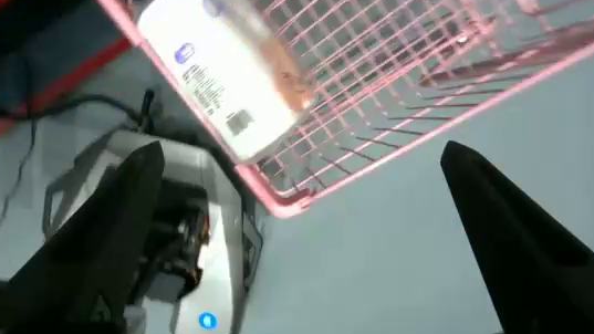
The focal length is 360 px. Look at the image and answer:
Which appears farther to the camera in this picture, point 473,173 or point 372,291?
point 372,291

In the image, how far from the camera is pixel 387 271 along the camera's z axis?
3.683 feet

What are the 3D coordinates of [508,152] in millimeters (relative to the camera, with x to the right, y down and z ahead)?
(603, -43, 1085)

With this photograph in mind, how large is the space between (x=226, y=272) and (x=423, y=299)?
640 mm

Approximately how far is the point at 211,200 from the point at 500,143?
0.824m

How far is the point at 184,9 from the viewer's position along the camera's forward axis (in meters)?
0.324

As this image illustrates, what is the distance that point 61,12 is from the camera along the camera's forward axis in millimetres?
903

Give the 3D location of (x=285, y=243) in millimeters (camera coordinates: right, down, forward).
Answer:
(-35, 229, 1083)

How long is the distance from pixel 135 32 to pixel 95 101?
0.822 metres

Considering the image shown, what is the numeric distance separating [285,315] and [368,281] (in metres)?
0.283

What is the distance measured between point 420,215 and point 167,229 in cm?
70.8

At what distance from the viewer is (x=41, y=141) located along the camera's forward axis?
1.063 m

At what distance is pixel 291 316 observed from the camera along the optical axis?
1.156m

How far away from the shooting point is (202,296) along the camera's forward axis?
90.3 centimetres

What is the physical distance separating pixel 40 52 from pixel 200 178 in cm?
56.4

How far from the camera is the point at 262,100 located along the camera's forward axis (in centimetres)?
33.3

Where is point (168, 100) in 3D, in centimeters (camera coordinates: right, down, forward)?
(-38.5, -20.0, 106.5)

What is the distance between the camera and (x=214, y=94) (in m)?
0.333

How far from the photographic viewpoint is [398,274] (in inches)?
44.36

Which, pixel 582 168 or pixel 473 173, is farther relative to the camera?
pixel 582 168
